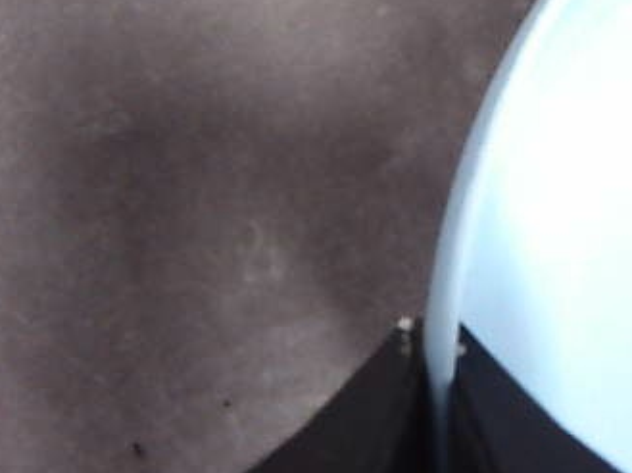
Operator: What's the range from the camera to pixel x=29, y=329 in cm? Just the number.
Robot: 29.4
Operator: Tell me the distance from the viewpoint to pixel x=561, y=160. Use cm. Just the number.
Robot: 15.9
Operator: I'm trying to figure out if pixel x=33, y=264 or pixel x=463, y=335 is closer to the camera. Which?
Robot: pixel x=463, y=335
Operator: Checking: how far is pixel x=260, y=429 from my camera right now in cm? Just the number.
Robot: 28.6
